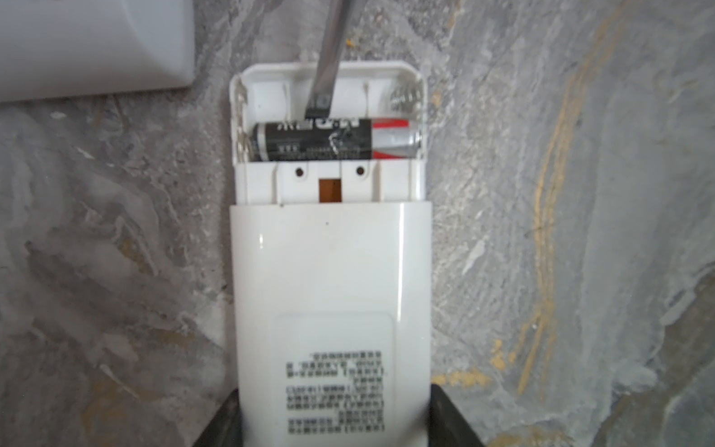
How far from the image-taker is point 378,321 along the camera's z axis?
7.7cm

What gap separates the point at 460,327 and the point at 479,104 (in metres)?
0.07

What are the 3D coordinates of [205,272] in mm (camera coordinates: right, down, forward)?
(-47, 14, 89)

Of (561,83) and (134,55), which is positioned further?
(561,83)

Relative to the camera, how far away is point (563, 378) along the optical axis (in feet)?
0.36

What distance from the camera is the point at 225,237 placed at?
8.9cm

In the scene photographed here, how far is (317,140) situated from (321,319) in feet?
0.14

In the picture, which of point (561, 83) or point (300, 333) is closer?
point (300, 333)

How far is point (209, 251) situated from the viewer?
0.09m

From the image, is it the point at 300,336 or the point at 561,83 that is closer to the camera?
the point at 300,336

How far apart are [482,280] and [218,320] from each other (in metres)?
0.09

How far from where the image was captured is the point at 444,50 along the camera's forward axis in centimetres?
9.5

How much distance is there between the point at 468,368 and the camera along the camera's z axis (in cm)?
10.3

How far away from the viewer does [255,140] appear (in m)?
0.08

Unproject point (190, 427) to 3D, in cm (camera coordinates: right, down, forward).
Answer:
(-5.4, 6.1, 9.2)

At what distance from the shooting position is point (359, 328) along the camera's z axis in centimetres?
7.7

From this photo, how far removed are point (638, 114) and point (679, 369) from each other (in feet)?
0.27
